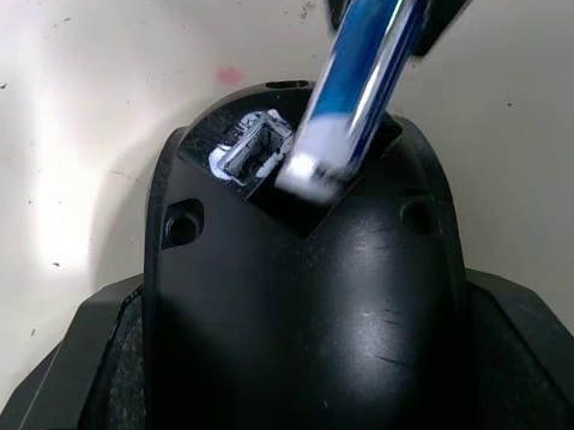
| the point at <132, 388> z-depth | 7.0 cm |
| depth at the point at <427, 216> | 8.3 cm |
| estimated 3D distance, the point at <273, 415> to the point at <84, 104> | 8.7 cm |
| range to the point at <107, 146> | 11.2 cm |
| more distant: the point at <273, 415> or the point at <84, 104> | the point at <84, 104> |
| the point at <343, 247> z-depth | 8.0 cm |
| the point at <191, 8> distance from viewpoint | 12.4 cm |
